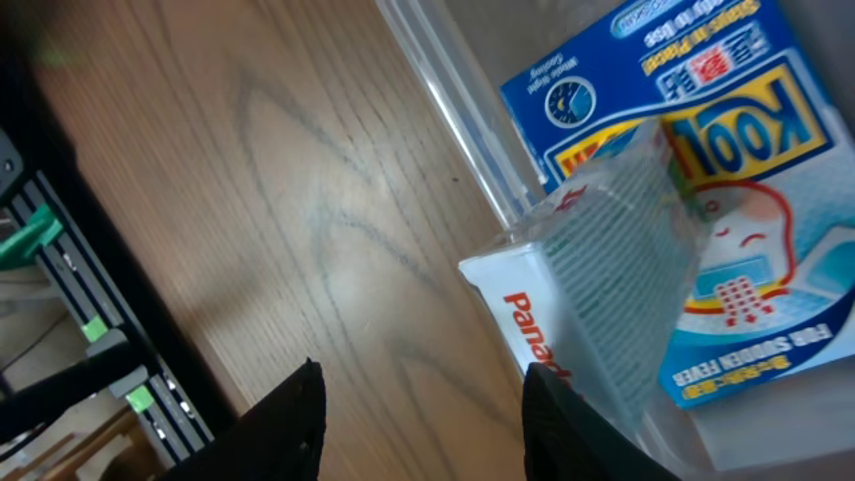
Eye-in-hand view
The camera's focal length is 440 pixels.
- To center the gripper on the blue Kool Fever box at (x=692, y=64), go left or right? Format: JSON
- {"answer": "right"}
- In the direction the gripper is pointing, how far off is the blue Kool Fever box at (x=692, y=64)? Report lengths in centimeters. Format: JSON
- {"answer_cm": 11.2}
